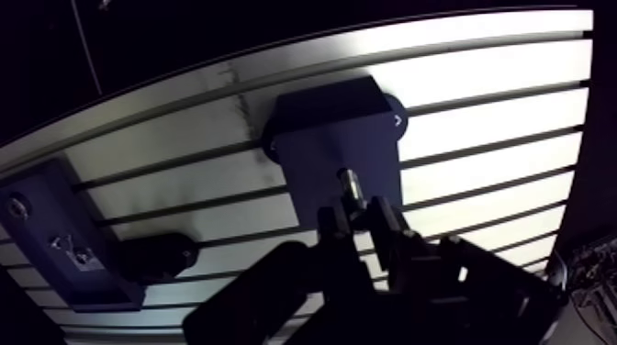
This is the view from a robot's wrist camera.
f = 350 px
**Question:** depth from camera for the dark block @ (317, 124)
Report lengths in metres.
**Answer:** It's roughly 0.208 m from the lens.

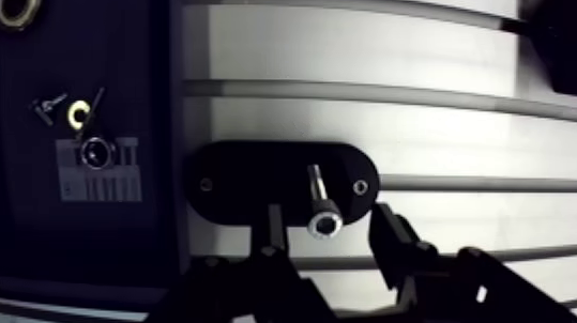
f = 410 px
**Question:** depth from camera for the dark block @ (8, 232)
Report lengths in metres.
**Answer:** It's roughly 0.207 m from the lens.

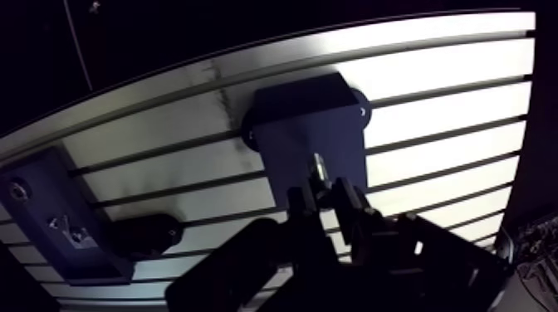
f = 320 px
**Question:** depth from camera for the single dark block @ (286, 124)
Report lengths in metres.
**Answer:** It's roughly 0.212 m from the lens.

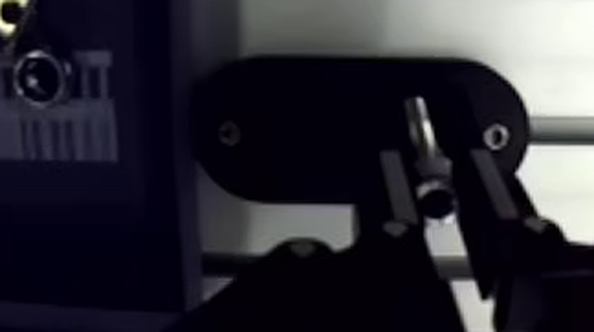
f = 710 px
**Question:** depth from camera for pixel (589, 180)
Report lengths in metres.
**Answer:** It's roughly 0.227 m from the lens.

